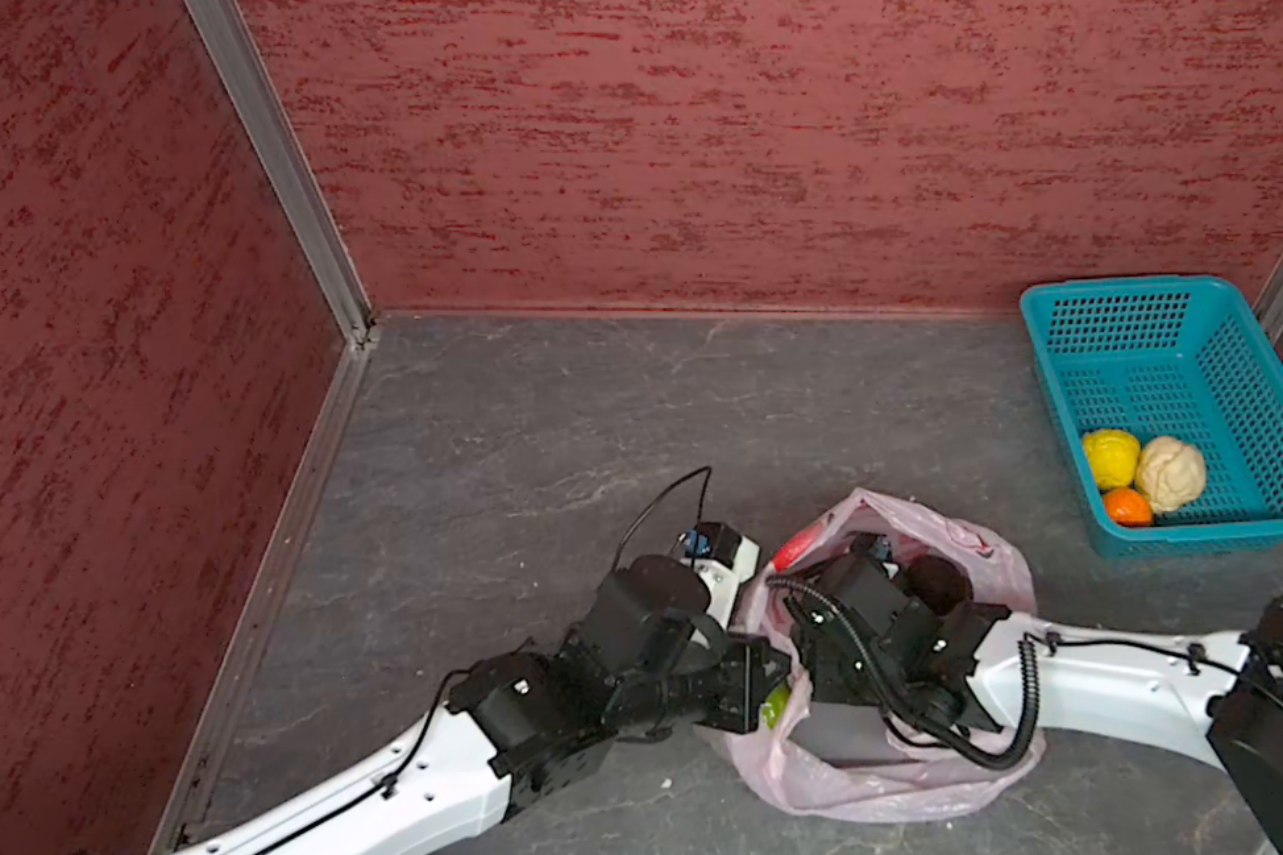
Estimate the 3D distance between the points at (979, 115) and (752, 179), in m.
0.262
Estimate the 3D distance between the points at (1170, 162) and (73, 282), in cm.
109.0
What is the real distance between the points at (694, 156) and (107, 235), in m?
0.566
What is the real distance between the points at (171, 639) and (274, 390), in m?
0.304
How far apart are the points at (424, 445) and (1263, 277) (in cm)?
106.5
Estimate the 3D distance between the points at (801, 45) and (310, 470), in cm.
75.3
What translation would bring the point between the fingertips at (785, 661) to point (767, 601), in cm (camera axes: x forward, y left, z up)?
-4.3, 1.5, 5.8
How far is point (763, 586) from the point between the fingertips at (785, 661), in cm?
8.9
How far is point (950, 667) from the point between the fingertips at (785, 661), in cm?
17.7
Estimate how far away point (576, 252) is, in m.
1.189
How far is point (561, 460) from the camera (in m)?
1.097
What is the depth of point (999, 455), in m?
1.110
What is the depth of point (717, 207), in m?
1.133
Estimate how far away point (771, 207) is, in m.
1.136
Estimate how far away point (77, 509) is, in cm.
77.2
